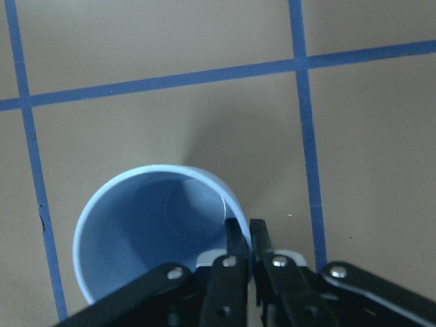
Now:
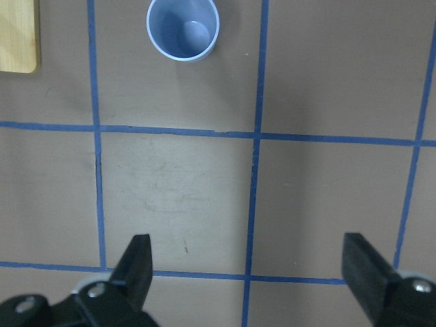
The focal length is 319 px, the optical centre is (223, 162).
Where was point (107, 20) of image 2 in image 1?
[65, 198]
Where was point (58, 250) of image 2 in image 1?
out of view
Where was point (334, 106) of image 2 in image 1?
out of view
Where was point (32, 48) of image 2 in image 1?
out of view
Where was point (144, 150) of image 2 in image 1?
out of view
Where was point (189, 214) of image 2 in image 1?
out of view
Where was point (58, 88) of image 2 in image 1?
[8, 303]
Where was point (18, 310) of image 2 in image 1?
on the gripper
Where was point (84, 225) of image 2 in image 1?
out of view
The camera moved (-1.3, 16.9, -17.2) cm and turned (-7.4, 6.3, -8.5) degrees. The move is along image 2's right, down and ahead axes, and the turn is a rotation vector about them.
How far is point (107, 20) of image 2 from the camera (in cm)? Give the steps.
Same point in image 1: (65, 198)
Lens distortion: small
With the camera's turn undone = (65, 198) rotated by (7.4, -6.3, 8.5) degrees = (18, 130)
Parallax in y = 130 − 20 = 110 px
Pixels from centre = 130 − 162 = -32 px
Depth = (focal length × move down − pixels from centre × move ahead) ÷ parallax = (319 × 16.9 − (-32) × (-17.2)) ÷ 110 = (5391.1 − 550.4) ÷ 110 = 4840.7 ÷ 110 = 44.0 cm
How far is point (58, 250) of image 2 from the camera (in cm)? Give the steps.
Same point in image 1: out of view, so can't triangulate
Depth by eye ≈ 52.1 cm
